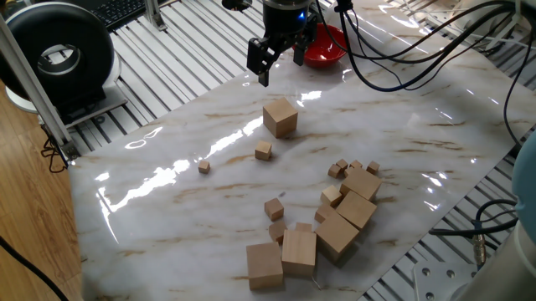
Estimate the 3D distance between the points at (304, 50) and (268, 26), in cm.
12.0
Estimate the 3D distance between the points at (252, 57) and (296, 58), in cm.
12.9
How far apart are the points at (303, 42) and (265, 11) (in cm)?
10.8
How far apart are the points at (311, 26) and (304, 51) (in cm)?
5.2
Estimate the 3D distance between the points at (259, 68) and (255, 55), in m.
0.03
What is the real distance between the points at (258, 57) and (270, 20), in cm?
6.3
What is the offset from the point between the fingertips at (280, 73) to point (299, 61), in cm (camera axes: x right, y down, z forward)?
3.6, -2.5, 0.8
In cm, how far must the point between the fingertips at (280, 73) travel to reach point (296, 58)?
4.5
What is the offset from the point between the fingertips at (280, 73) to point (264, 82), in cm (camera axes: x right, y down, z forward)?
-3.2, 2.3, -3.0
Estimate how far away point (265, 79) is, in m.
0.71
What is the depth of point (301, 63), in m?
0.76
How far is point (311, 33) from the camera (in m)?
0.72
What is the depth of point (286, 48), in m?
0.70
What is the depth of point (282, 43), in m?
0.67
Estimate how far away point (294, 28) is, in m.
0.64
